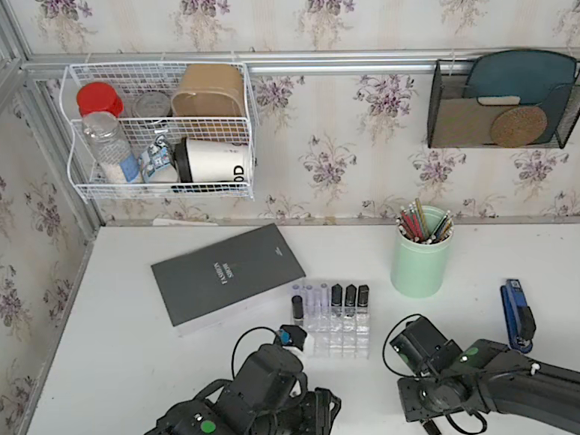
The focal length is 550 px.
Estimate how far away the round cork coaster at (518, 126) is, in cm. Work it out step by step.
Real size ≈ 9.6 cm
Edge pixels: (491, 134), (545, 118)
Apparent size = sqrt((545 - 491)^2 + (134 - 118)^2) = 56 px
Depth = focal length * real size / apparent size = 550 * 9.6 / 56 = 94.3 cm
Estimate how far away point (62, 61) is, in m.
0.948
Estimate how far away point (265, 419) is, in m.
0.640
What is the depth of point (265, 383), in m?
0.591
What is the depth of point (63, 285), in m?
1.145
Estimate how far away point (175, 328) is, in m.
1.017
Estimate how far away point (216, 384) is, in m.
0.622
